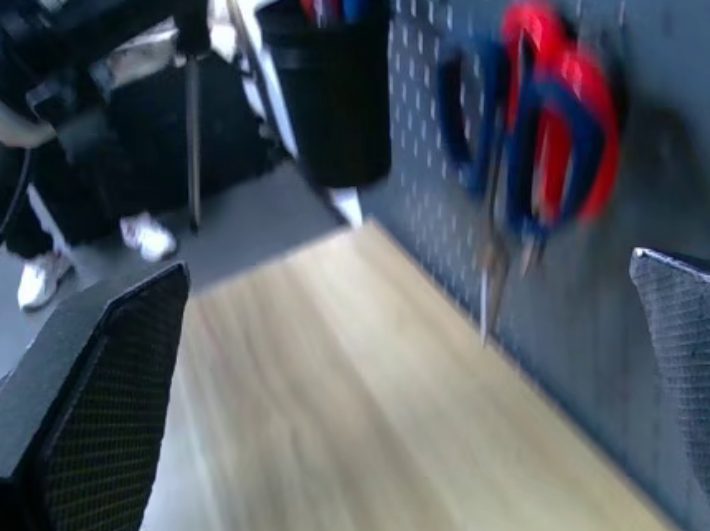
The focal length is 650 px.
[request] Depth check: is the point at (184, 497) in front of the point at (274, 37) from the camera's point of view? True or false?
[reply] False.
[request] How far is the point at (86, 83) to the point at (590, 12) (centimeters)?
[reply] About 22.1 cm.
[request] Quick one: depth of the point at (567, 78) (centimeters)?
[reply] About 23.3 cm.
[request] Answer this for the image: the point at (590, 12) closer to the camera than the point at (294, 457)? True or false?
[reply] True.
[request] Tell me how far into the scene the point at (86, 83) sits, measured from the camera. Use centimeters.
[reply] About 28.9 cm.
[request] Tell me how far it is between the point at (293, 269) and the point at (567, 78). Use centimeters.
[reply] About 45.7 cm.
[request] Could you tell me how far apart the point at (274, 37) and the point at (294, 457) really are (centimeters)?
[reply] About 28.1 cm.
